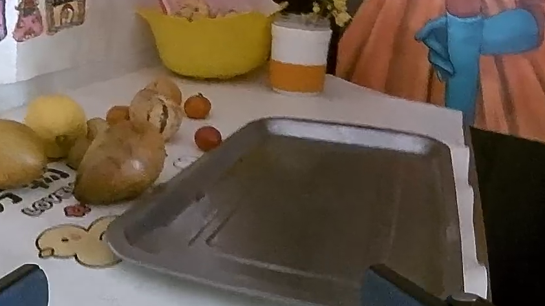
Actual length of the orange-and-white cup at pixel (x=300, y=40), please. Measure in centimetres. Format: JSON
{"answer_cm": 10.8}
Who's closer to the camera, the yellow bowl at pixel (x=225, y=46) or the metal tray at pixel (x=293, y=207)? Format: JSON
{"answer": "metal tray"}
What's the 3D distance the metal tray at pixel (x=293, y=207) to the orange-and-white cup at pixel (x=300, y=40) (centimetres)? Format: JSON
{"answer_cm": 33.1}
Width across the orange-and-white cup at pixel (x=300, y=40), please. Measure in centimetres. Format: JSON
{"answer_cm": 7.6}
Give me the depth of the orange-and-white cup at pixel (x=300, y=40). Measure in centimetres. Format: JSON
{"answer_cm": 61.3}
